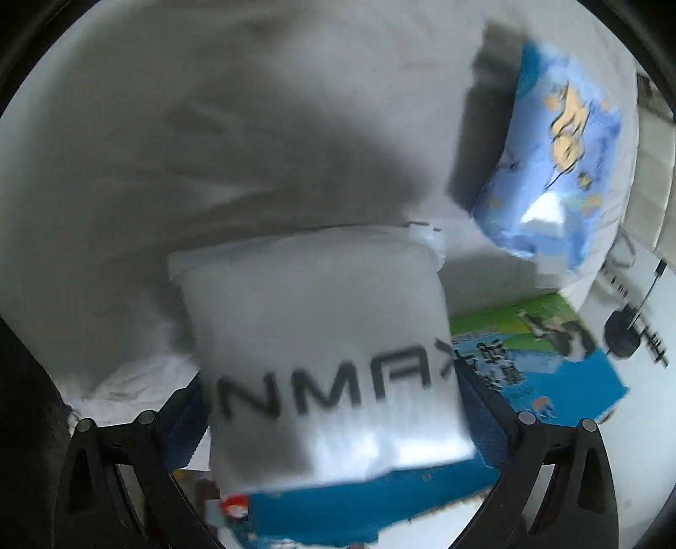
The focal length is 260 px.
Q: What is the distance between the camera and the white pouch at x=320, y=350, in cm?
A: The camera is 7.9 cm from the white pouch at x=320, y=350.
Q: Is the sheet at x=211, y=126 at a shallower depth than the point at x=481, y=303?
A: Yes
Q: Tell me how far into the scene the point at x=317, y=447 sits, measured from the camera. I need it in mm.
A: Depth: 73 mm.
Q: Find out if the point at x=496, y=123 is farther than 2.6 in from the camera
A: Yes
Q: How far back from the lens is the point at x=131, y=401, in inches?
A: Depth: 8.9 in.
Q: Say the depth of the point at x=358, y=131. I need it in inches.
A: 3.8 in or so.
